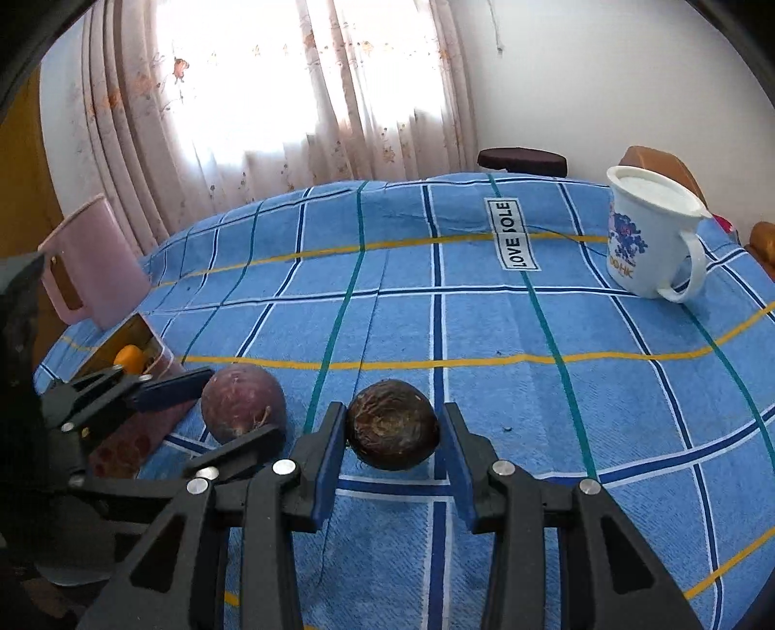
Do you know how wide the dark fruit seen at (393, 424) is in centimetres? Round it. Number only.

4

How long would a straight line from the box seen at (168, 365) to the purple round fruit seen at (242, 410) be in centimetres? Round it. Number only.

9

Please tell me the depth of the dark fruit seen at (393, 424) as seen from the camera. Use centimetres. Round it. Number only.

11

